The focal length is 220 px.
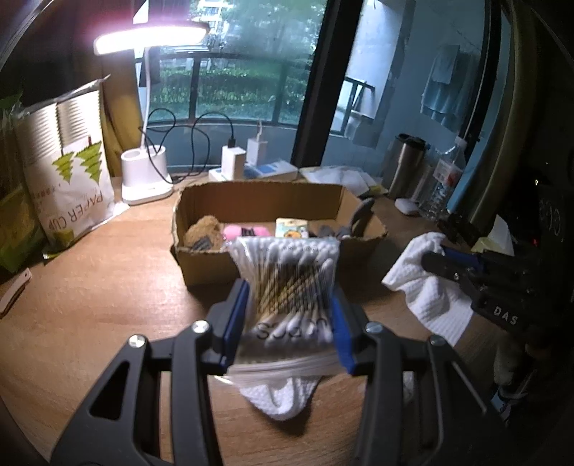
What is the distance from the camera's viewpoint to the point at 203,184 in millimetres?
282

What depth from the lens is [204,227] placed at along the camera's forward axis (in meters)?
0.244

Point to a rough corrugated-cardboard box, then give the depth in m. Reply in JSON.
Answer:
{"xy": [215, 266], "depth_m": 0.212}

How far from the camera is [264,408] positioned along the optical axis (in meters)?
0.134

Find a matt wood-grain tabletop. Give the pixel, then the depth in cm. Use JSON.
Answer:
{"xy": [108, 286], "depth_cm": 19.6}

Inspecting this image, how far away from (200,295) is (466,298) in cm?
26.9

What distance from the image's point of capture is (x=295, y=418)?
0.143 metres

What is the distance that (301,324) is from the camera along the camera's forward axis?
0.330 feet

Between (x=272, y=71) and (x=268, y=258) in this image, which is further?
(x=272, y=71)

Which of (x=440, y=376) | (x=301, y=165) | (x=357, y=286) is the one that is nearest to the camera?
(x=440, y=376)

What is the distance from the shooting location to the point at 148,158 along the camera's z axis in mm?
322

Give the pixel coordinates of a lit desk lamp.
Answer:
(150, 43)

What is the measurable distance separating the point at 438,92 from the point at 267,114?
1680mm

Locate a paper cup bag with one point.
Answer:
(71, 179)

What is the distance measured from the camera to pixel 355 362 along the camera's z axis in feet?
0.213

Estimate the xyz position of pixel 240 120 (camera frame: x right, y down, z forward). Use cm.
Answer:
(-11.6, -29.1, 51.8)

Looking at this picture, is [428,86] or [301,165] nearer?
[301,165]

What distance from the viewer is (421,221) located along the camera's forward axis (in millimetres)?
457

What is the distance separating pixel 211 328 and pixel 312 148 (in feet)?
1.873

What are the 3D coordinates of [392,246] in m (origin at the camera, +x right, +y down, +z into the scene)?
(0.192, 0.028, 0.362)

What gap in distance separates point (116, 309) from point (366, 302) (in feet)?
0.997
